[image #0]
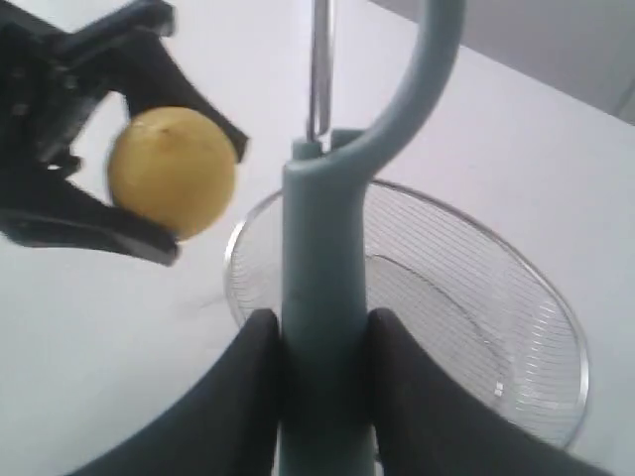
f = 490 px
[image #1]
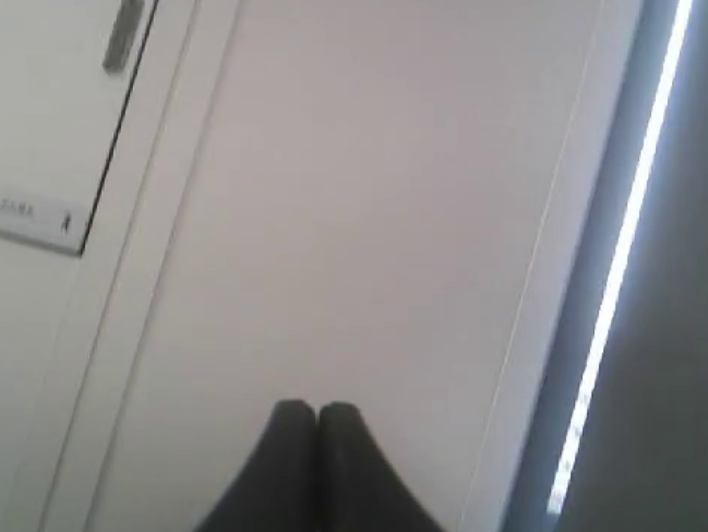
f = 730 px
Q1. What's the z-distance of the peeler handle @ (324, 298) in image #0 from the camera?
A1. Its depth is about 10.1 cm.

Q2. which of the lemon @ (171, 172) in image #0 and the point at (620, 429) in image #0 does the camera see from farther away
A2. It's the point at (620, 429) in image #0.

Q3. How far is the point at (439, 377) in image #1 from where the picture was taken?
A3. 116.6 cm.

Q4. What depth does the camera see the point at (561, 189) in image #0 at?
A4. The depth is 54.0 cm.

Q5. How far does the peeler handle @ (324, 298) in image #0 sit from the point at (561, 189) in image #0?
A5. It's about 51.5 cm.

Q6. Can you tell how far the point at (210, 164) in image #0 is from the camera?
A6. Maybe 22.0 cm.

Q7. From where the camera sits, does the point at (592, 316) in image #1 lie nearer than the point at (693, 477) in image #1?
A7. nope

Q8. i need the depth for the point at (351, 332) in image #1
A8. 113.7 cm from the camera.

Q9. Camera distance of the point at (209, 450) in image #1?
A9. Depth: 110.6 cm.

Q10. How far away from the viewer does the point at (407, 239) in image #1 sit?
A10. Close to 115.1 cm.

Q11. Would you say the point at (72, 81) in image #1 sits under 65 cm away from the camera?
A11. nope

